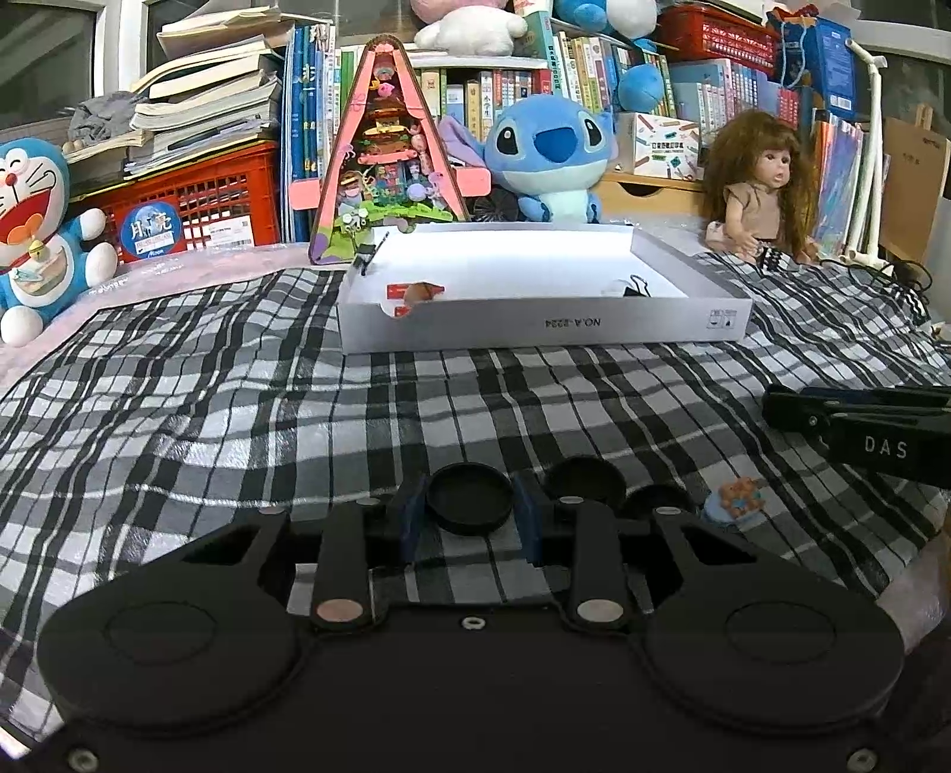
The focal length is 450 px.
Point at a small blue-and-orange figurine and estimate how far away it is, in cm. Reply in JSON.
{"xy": [736, 502], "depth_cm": 16.1}
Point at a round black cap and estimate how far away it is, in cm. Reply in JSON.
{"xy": [469, 499], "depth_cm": 16.7}
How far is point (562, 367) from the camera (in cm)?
26.3
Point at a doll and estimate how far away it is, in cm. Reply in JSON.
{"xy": [758, 184], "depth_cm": 49.6}
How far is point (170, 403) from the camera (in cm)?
22.9
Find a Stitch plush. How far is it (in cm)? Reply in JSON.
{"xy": [547, 154], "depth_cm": 43.5}
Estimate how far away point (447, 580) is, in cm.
14.6
